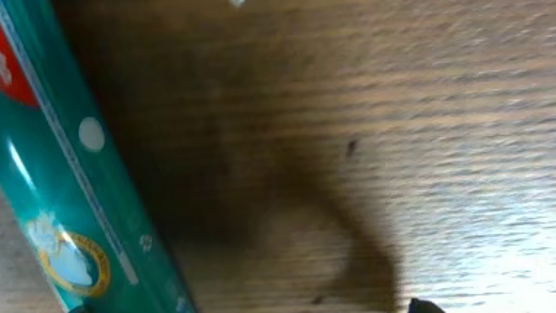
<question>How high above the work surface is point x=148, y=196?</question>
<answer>0 inches</answer>
